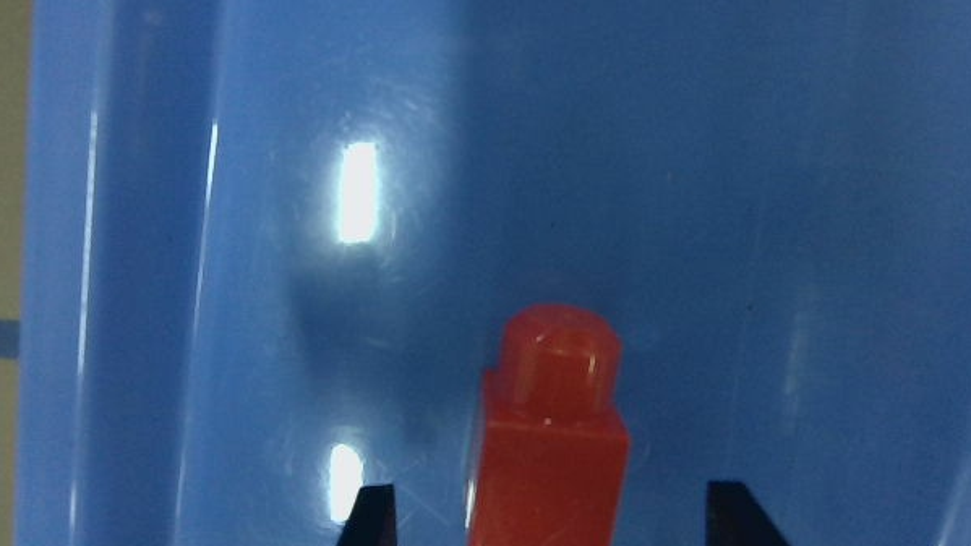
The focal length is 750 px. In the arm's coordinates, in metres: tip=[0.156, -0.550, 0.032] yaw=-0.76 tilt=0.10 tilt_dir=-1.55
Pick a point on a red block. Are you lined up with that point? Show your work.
Red block: pixel (548, 482)
Spot straight below the gripper: (544, 501)
Error right in the picture ≈ 0.002 m
Error up in the picture ≈ 0.004 m
Picture right, in the arm's axes = (cos(yaw), sin(yaw)) = (cos(-0.76), sin(-0.76)) = (0.725, -0.689)
Picture up, in the arm's axes = (-sin(yaw), cos(yaw)) = (0.689, 0.725)
Move = error right · picture right + error up · picture up = 0.002 · (0.725, -0.689) + 0.004 · (0.689, 0.725) = (0.004, 0.002) m
Target = tip + move = (0.156, -0.550) + (0.004, 0.002) = (0.160, -0.548) m
Distance to move = √(0.004² + 0.002²) = 0.004 m
Lined up (within 0.02 m)? 0.004 < 0.02, so yes
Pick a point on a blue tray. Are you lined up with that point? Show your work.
Blue tray: pixel (699, 102)
Spot straight below the gripper: (544, 501)
Error right in the picture ≈ 0.043 m
Error up in the picture ≈ 0.087 m
Picture right, in the arm's axes = (cos(yaw), sin(yaw)) = (cos(-0.76), sin(-0.76)) = (0.725, -0.689)
Picture up, in the arm's axes = (-sin(yaw), cos(yaw)) = (0.689, 0.725)
Move = error right · picture right + error up · picture up = 0.043 · (0.725, -0.689) + 0.087 · (0.689, 0.725) = (0.091, 0.033) m
Target = tip + move = (0.156, -0.550) + (0.091, 0.033) = (0.247, -0.517) m
Distance to move = √(0.091² + 0.033²) = 0.097 m
Lined up (within 0.02 m)? 0.097 ≥ 0.02, so no
